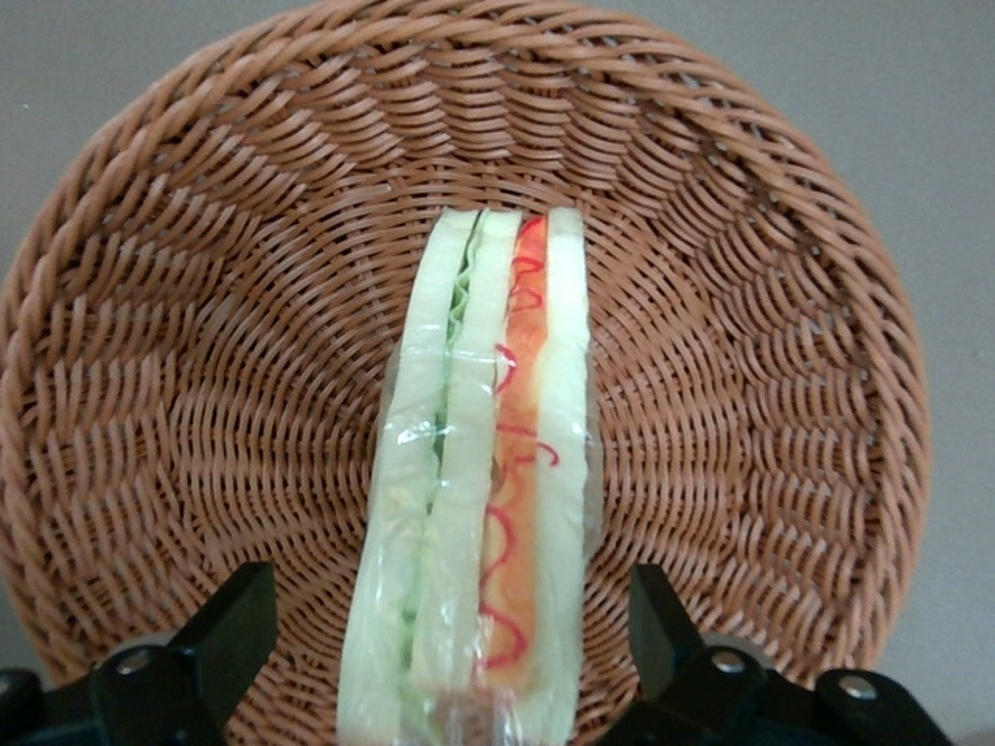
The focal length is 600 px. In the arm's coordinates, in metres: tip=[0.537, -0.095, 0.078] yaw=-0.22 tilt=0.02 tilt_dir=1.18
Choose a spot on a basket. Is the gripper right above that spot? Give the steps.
Basket: at (205, 294)
Spot straight below the gripper: (457, 574)
Error right in the picture ≈ -0.092 m
Error up in the picture ≈ 0.076 m
Picture right, in the arm's axes = (cos(yaw), sin(yaw)) = (cos(-0.22), sin(-0.22)) = (0.976, -0.218)
Picture up, in the arm's axes = (-sin(yaw), cos(yaw)) = (0.218, 0.976)
Move = error right × picture right + error up × picture up = -0.092 × (0.976, -0.218) + 0.076 × (0.218, 0.976) = (-0.073, 0.094) m
Goal = tip + move = (0.537, -0.095) + (-0.073, 0.094) = (0.464, -0.001) m
Length of the move = √((-0.073)² + 0.094²) = 0.119 m
Lined up (within 0.02 m)? 0.119 ≥ 0.02, so no
